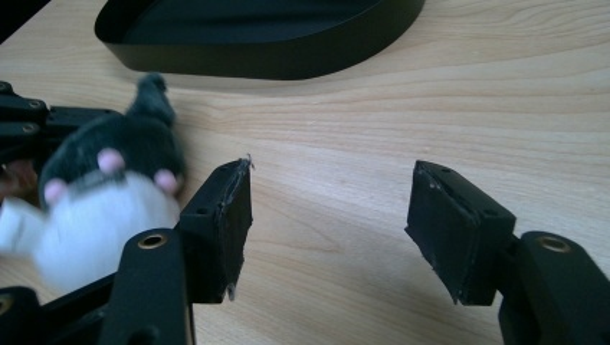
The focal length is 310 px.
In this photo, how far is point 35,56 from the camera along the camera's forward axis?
377mm

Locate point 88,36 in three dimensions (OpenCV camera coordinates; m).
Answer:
(-0.249, -0.156, 0.357)

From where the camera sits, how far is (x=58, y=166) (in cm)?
14.4

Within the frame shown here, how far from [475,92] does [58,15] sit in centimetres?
54.5

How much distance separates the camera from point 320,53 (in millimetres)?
181

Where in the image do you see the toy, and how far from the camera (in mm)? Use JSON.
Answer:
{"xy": [108, 194], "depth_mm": 129}

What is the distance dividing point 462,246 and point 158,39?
311 millimetres

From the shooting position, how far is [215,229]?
0.070 meters

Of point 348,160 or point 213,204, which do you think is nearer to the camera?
point 213,204

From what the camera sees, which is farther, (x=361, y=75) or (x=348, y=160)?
(x=361, y=75)

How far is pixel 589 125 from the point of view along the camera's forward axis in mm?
128

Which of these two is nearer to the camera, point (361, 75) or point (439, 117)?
point (439, 117)

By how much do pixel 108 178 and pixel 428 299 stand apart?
0.141 m

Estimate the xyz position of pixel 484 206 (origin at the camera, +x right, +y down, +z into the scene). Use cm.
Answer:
(4.1, 0.8, 7.1)

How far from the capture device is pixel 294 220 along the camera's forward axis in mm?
147

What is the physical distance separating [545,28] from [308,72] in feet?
0.417

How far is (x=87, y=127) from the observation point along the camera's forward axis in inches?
6.21

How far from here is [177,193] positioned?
0.180 metres
